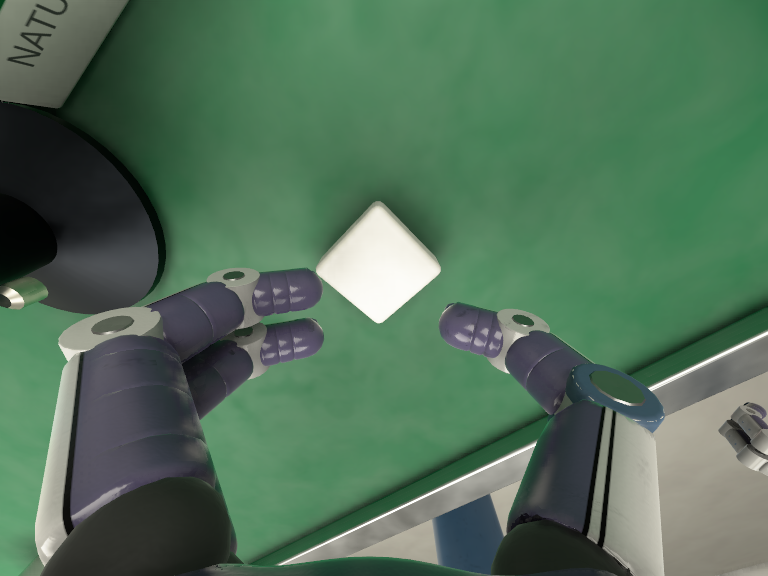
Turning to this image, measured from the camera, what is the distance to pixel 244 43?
11.9 centimetres

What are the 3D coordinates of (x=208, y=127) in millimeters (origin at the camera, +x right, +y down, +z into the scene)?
(-85, -77, 133)

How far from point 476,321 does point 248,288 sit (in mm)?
81

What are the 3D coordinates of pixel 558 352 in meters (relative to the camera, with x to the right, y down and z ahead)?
(0.054, 0.020, 0.086)

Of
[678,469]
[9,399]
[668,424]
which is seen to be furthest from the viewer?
[678,469]

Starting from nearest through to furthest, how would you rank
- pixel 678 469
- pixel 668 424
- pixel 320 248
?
pixel 320 248 → pixel 668 424 → pixel 678 469

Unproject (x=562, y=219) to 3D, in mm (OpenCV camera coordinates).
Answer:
(99, -38, 153)

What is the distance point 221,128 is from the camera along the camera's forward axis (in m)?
0.133

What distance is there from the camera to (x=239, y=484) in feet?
0.854

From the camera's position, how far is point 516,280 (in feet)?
0.555

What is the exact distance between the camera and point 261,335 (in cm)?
10.2

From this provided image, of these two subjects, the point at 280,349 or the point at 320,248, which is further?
the point at 320,248

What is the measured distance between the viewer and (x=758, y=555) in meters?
2.084

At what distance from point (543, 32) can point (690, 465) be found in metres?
2.524

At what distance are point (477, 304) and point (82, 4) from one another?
219mm

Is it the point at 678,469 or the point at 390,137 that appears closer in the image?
the point at 390,137

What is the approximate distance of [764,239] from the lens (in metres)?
0.159

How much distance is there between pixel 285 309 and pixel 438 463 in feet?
0.748

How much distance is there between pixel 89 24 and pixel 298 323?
0.143 m

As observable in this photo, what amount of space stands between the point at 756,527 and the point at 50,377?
365.6cm

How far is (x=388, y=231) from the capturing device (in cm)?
13.5

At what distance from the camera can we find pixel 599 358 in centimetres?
19.6
